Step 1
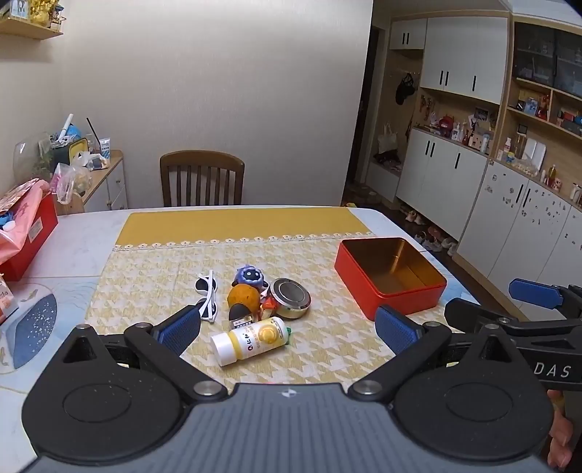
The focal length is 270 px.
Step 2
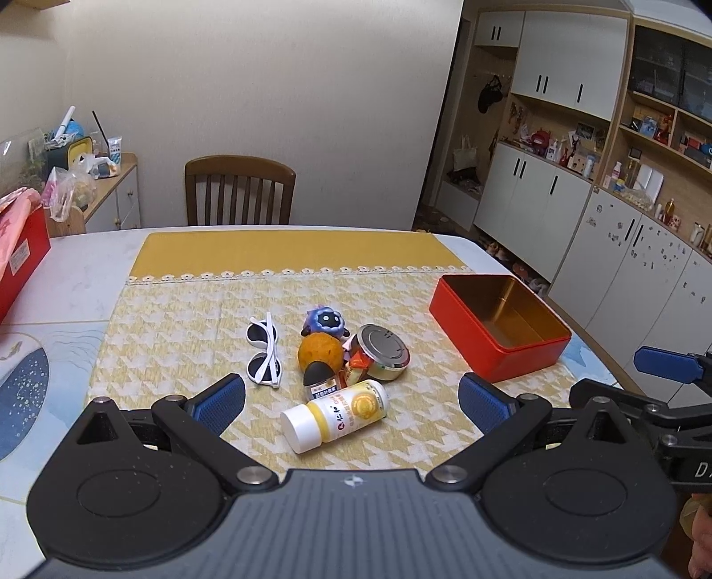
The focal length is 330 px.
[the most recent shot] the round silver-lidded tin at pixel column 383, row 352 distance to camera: 39 cm
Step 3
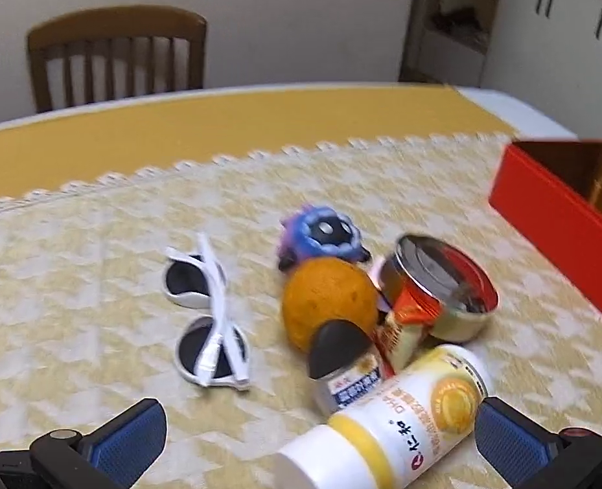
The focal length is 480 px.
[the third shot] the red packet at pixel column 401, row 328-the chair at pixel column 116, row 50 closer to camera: the red packet
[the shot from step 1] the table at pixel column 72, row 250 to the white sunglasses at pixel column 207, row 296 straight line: 40 cm
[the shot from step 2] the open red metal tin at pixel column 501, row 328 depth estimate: 56 cm
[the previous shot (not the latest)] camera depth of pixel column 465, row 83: 259 cm
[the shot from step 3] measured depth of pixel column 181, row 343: 26 cm
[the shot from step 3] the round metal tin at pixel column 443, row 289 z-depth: 26 cm
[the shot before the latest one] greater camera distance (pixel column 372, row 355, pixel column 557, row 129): pixel column 557, row 129
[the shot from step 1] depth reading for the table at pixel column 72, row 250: 51 cm
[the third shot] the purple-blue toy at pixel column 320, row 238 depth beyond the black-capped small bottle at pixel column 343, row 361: 7 cm
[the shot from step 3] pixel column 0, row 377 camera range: 23 cm
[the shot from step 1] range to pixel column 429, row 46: 189 cm
